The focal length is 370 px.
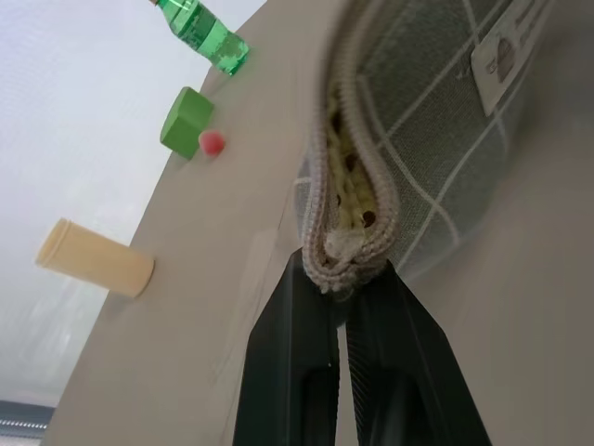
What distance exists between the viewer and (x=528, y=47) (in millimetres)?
133

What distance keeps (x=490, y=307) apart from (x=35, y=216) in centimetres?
74.1

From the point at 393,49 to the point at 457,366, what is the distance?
0.067m

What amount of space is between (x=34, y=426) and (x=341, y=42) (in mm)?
781

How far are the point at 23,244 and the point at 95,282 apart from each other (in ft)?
1.007

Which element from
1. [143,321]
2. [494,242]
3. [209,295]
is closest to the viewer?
[494,242]

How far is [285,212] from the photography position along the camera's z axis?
0.299 meters

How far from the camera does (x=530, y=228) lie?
5.60 inches

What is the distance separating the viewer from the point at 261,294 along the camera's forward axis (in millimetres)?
274

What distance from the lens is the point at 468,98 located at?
114 millimetres

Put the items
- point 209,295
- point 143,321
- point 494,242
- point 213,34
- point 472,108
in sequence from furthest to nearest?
1. point 213,34
2. point 143,321
3. point 209,295
4. point 494,242
5. point 472,108

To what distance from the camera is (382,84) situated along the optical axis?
84mm

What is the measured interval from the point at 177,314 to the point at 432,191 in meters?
0.311

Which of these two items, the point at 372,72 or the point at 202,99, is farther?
the point at 202,99

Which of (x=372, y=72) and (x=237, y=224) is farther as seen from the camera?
(x=237, y=224)

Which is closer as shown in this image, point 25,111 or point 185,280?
point 185,280

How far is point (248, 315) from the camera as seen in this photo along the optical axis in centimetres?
27.4

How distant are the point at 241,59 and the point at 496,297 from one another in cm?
56.1

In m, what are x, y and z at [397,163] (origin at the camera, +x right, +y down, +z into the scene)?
(0.028, -0.017, 0.101)

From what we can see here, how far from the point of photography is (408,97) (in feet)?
0.305

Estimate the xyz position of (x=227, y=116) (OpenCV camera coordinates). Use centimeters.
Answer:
(-9.8, -15.5, 52.6)

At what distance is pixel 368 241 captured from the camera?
0.229ft

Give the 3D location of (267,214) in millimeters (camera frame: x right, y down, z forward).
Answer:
(-25, -9, 318)
